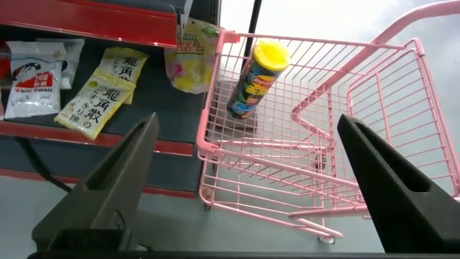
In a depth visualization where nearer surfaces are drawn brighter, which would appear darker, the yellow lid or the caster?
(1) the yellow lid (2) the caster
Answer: 2
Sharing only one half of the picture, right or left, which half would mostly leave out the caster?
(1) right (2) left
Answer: 2
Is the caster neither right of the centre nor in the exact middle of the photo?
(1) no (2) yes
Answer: 1
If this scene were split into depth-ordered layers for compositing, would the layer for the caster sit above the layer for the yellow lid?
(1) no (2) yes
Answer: 1
